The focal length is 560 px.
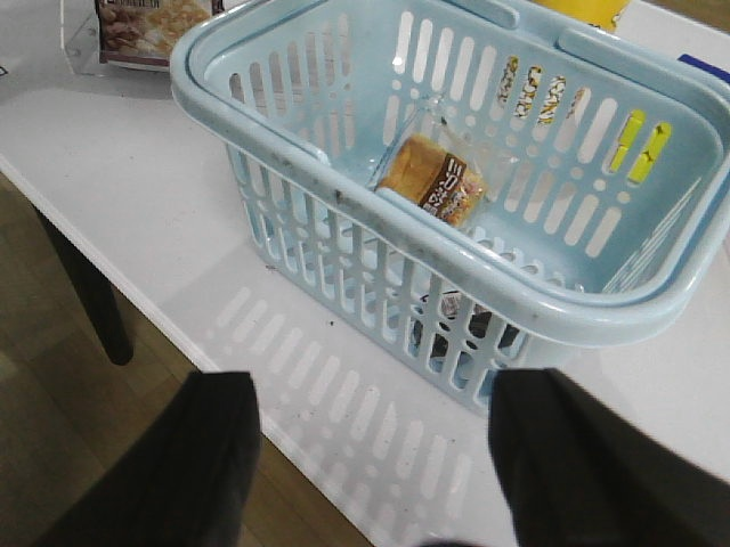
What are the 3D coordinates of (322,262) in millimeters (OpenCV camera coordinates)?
(-27, 2, 393)

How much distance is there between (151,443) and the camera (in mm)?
87

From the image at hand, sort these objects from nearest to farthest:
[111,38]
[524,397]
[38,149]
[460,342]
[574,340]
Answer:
[524,397] → [574,340] → [460,342] → [38,149] → [111,38]

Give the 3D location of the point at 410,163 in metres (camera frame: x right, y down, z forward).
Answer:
(0.040, -0.080, 0.462)

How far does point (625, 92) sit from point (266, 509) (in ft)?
3.23

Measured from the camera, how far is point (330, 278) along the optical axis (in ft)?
1.39

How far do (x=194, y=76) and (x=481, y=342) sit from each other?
0.22 m

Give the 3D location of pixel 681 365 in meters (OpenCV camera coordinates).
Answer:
(0.246, 0.081, 0.436)

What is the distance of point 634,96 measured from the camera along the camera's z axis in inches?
14.53

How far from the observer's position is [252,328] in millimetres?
437

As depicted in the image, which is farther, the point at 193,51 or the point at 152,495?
the point at 193,51

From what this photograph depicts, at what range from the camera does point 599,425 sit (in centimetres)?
8.6

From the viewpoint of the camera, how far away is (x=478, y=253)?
24.9 cm

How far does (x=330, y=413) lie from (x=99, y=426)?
981 mm

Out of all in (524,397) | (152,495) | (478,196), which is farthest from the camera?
(478,196)

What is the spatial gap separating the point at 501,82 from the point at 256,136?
0.21m

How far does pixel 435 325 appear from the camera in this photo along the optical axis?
13.40 inches

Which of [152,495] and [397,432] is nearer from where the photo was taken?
[152,495]

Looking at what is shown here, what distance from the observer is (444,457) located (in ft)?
1.25

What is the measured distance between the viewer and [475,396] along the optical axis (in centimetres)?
37.2

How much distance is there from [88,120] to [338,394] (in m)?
0.40

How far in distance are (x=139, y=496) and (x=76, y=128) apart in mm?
587

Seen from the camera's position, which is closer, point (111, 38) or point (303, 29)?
point (303, 29)
